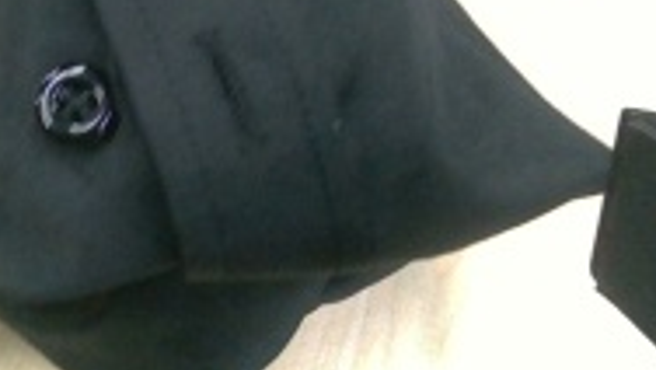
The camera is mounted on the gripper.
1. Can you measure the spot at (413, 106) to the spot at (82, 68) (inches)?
1.8 inches.
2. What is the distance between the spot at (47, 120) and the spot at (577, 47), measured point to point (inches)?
8.3 inches.
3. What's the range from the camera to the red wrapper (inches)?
No red wrapper visible.
